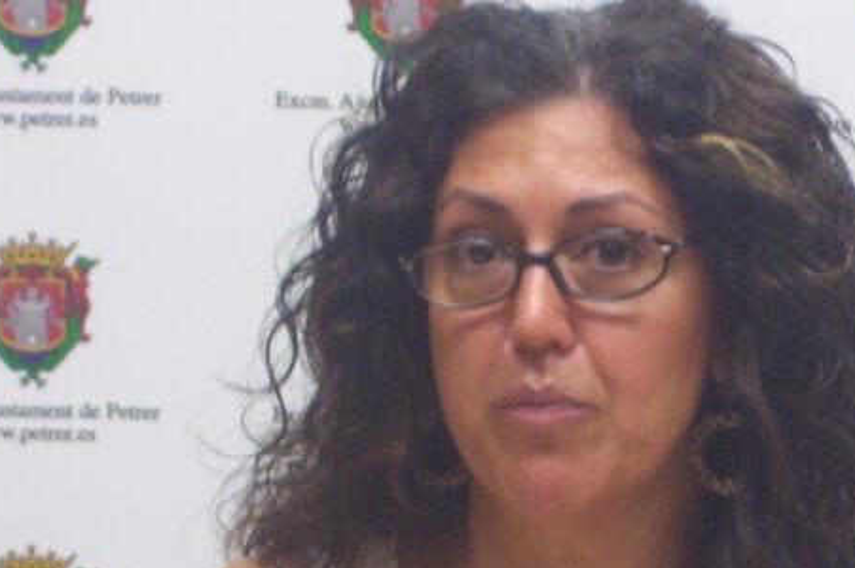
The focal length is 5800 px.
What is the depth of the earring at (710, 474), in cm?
284.5
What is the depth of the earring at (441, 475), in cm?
286.0
